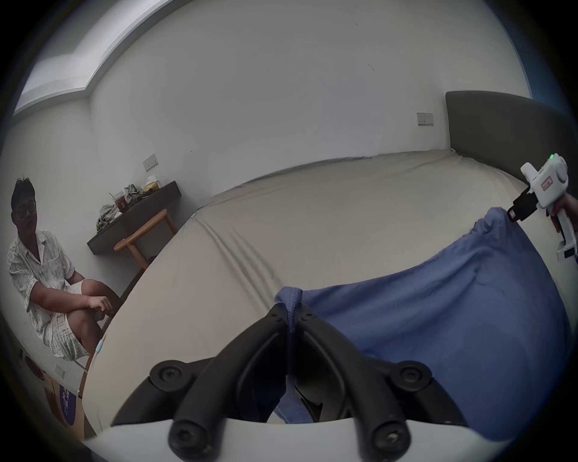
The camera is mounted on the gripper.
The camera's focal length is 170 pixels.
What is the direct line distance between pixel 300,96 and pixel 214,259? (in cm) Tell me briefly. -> That's roughly 104.5cm.
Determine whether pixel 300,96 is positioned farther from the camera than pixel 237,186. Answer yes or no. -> no
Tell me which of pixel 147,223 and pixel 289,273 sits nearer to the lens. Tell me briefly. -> It's pixel 289,273.
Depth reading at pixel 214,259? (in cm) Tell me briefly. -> I'd say 47.7cm.
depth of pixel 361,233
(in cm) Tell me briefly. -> Pixel 361,233 sits about 39.6cm away.
